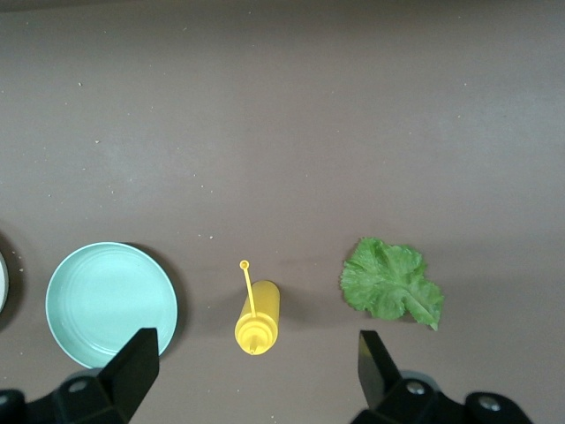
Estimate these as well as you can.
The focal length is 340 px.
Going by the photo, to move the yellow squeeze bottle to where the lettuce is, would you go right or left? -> right
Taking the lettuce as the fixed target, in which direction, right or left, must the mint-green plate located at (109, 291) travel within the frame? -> right
